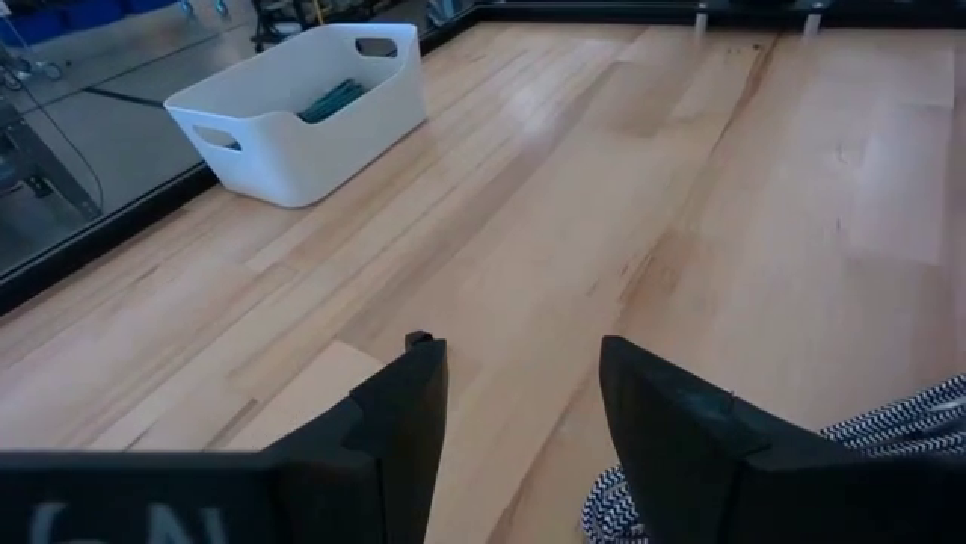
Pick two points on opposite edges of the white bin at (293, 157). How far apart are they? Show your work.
True size ≈ 20.6 cm
Edge pixels: (209, 164), (420, 64)
Apparent size = √((420 − 209)² + (164 − 64)²) = 233 px
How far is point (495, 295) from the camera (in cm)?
29.1
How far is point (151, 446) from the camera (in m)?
0.248
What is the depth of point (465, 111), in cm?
49.1
